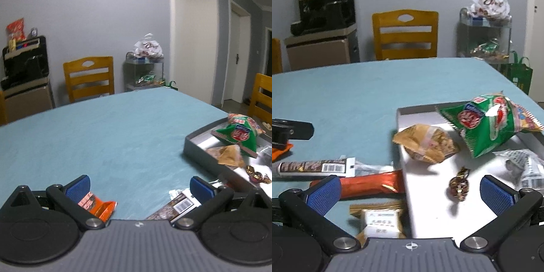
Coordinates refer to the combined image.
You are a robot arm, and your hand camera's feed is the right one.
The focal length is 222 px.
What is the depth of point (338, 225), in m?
0.21
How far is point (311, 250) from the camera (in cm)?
4.8
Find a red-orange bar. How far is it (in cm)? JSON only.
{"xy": [374, 183], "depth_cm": 24.0}
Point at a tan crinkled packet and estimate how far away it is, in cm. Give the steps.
Pixel: (426, 143)
Opposite edges: (421, 161), (430, 125)
Size in pixels = √((430 − 421)² + (161 − 125)²) = 37 px
Physical size ≈ 4.6 cm
Depth = focal length × physical size / size in pixels = 222 × 4.6 / 37 = 27.6 cm
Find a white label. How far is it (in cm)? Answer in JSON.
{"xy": [381, 221], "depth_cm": 17.9}
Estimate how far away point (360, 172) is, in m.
0.27
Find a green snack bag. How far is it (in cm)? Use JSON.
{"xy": [489, 123], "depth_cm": 25.8}
